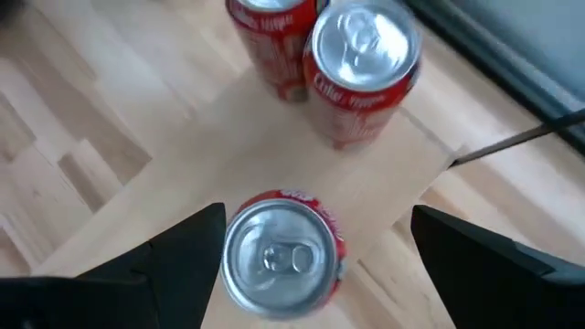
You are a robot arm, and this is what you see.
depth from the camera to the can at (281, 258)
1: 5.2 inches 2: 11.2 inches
1
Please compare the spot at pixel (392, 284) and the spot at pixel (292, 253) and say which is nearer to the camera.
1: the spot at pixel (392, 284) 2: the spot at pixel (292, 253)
2
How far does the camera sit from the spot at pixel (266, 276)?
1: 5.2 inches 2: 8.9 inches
1
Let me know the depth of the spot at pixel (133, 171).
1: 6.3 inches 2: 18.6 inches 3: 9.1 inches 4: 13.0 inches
4
